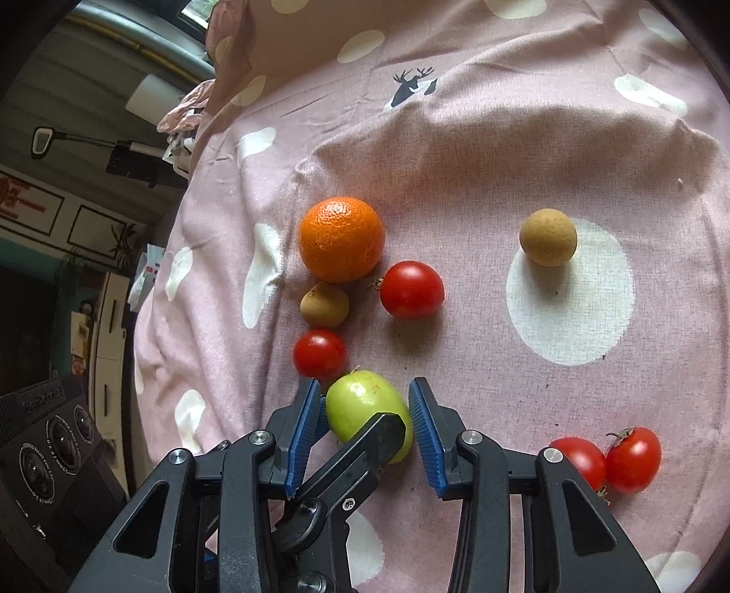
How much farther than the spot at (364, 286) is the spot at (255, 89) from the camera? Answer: Approx. 6.0 inches.
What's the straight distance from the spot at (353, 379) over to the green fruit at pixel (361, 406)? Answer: Approx. 0.5 inches.
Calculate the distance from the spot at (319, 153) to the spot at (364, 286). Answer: Approx. 3.8 inches.
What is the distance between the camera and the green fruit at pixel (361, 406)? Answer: Approx. 4.4 inches.
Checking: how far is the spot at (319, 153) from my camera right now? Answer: Approx. 6.6 inches.
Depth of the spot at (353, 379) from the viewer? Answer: Approx. 4.7 inches.
